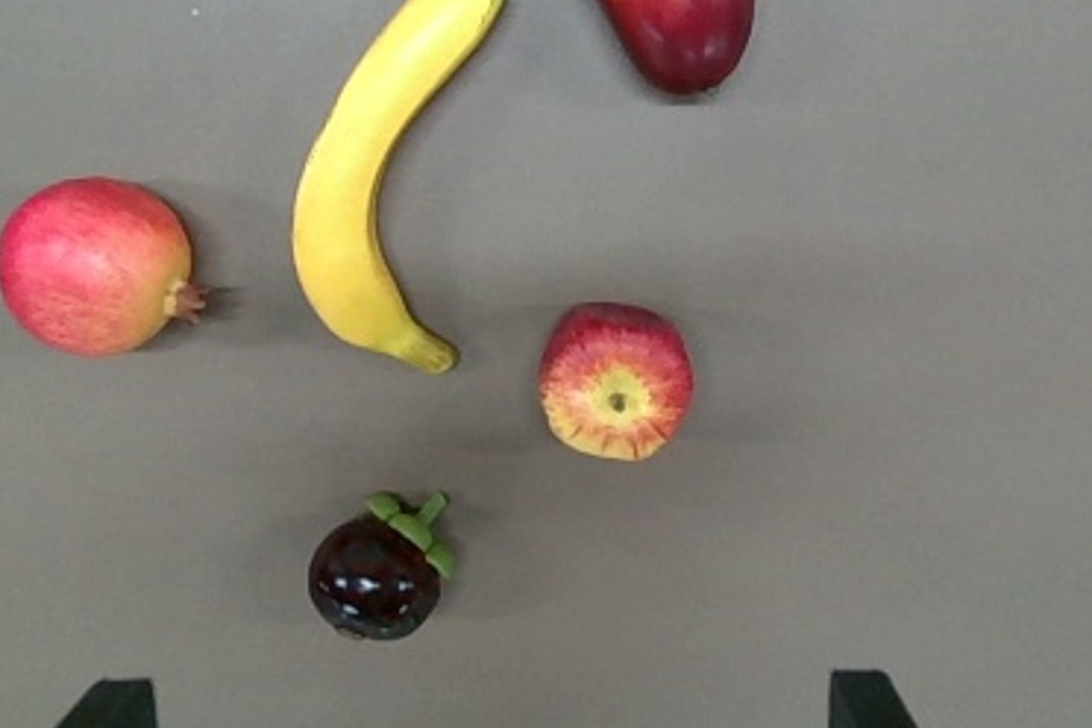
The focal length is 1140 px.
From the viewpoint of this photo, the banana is 50.3 cm away.
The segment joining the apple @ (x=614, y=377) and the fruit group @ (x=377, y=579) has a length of 14.7 cm.
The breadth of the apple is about 6.5 cm.
